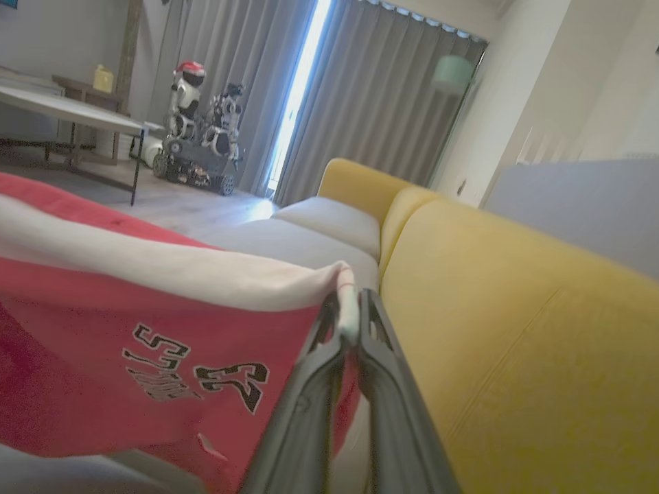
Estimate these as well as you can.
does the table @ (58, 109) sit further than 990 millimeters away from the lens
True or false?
true
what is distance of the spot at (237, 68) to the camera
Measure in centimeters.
roughly 350.3 centimeters
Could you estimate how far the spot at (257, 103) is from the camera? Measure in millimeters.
roughly 3535 millimeters
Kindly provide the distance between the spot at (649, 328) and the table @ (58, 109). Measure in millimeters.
roughly 2239 millimeters
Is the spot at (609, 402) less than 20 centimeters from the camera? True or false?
false
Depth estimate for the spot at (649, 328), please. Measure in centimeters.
roughly 28.3 centimeters
